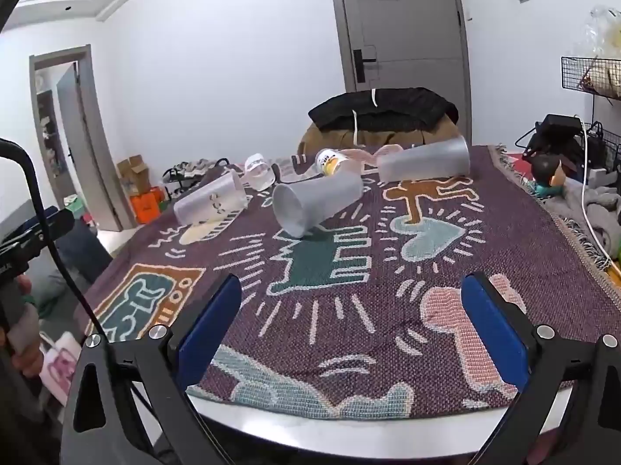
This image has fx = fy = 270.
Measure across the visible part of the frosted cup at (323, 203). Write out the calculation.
Physical size ≈ 15.6 cm
Edge pixels: (274, 214), (361, 195)
Size in pixels = sqrt((361 - 274)^2 + (214 - 195)^2) = 89 px
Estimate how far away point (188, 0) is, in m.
1.43
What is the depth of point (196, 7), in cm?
146.1
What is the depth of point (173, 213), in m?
0.50
